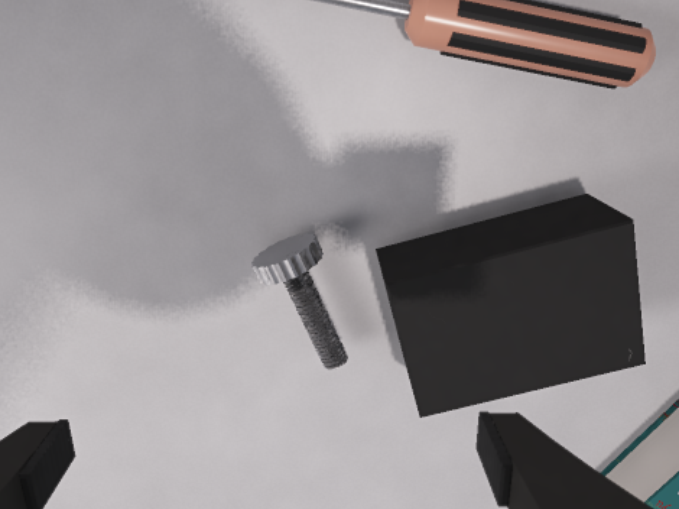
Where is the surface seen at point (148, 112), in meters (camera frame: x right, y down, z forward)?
(-0.050, -0.037, 0.152)

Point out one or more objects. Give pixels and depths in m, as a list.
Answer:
- screwdriver [509,32]: 0.134 m
- bolt [301,288]: 0.156 m
- block [516,302]: 0.145 m

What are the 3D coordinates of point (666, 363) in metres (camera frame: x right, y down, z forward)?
(0.104, 0.035, 0.184)

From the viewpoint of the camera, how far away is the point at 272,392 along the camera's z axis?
183 mm

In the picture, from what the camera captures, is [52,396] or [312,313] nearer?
[312,313]

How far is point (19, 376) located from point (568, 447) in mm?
180

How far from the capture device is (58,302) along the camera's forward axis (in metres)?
0.169

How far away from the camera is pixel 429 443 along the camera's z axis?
192 millimetres

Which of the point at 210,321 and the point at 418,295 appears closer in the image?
the point at 418,295

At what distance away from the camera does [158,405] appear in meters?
0.183

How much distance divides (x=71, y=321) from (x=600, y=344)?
5.90 inches

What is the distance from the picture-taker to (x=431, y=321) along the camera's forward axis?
0.146 meters

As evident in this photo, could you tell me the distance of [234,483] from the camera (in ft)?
0.639

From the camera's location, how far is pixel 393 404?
0.186 metres

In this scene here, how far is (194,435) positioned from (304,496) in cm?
4.4

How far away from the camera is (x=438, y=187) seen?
162 millimetres

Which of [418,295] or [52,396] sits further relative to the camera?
[52,396]

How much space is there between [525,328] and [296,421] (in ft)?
0.265
